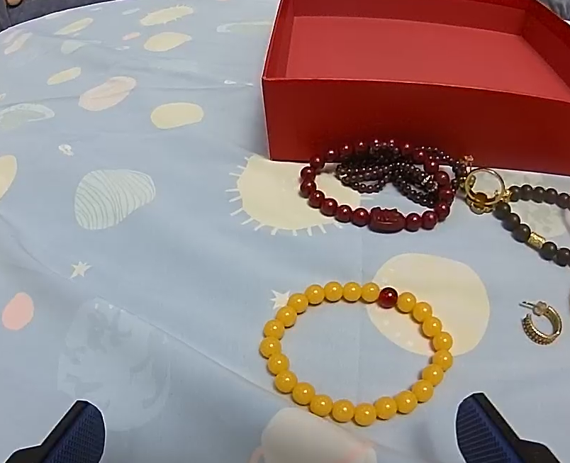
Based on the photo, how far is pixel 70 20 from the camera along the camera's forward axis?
486 millimetres

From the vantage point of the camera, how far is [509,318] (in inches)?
6.14

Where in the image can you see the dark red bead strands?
(383, 185)

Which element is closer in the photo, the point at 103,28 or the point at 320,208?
the point at 320,208

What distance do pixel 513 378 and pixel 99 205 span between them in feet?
0.673

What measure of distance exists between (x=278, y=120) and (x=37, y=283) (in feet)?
0.454

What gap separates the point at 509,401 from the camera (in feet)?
0.432

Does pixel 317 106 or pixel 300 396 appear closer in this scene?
pixel 300 396

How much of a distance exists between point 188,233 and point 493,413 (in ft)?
0.479

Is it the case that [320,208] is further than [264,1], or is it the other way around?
[264,1]

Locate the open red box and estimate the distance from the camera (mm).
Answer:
(459,74), 299 mm

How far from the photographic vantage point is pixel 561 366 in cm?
13.9

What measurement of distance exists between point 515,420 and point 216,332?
11.4cm

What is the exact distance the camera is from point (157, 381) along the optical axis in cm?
14.3

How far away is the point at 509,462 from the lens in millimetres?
74

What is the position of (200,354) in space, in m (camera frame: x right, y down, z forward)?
(-0.030, 0.044, 0.150)

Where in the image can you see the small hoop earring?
(542,323)

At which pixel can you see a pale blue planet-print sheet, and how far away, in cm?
(62, 252), 19.0 cm

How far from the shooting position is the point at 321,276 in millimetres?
174

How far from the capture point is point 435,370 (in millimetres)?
141

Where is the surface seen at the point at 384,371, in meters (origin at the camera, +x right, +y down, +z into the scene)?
(0.035, 0.049, 0.145)
